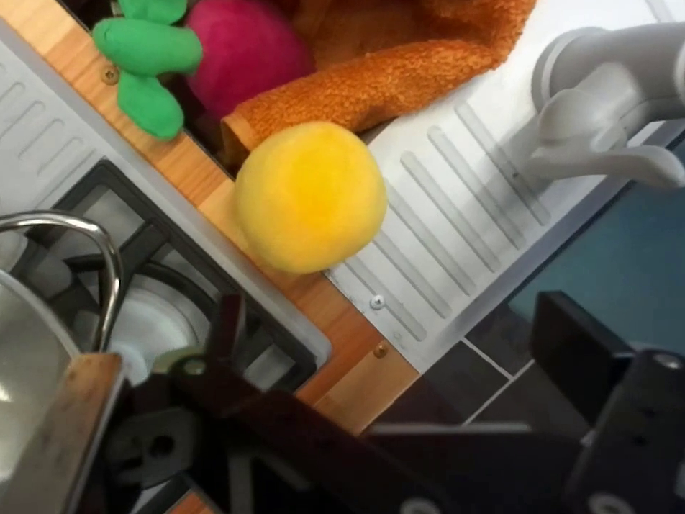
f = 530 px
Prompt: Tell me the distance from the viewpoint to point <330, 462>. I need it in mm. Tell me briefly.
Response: Estimated at 85 millimeters.

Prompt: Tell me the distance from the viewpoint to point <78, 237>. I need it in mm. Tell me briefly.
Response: Estimated at 217 millimeters.

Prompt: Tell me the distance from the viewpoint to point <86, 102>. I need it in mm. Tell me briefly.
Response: Estimated at 222 millimeters.

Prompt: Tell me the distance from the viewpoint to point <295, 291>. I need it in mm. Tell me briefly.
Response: Estimated at 263 millimeters.

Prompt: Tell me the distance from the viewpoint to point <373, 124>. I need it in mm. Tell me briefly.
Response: Estimated at 249 millimeters.

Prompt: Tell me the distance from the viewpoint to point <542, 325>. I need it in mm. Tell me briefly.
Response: Estimated at 161 millimeters.

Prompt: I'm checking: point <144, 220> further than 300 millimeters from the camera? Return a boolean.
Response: False

